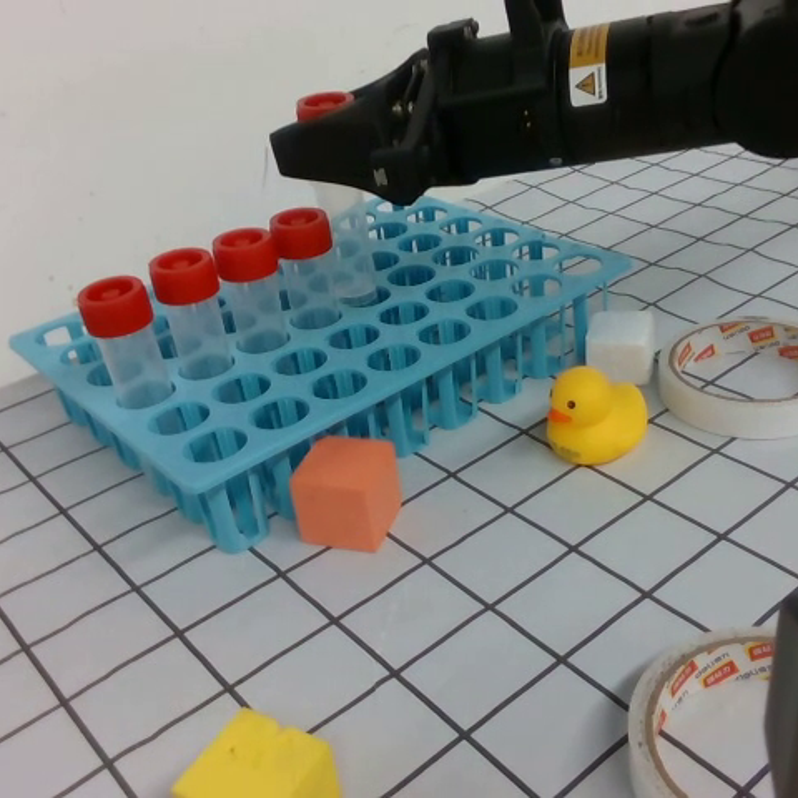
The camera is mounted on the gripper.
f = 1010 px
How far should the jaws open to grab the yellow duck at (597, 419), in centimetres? Around 4.8cm across.
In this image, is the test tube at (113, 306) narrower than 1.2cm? No
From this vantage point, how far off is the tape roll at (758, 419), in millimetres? The depth is 484mm.
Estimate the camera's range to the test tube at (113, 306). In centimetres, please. The camera is 44.6cm from the test tube at (113, 306).
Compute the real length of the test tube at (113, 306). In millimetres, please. It measures roughly 63mm.
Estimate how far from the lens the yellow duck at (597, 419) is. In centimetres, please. Its depth is about 47.4cm.
